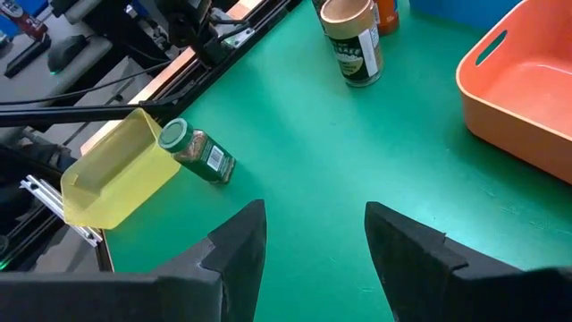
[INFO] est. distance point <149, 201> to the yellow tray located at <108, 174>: 12.5 cm
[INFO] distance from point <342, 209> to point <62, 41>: 88.2 cm
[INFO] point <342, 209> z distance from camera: 33.7 cm
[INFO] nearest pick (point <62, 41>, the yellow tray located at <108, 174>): the yellow tray located at <108, 174>
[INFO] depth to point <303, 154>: 39.7 cm
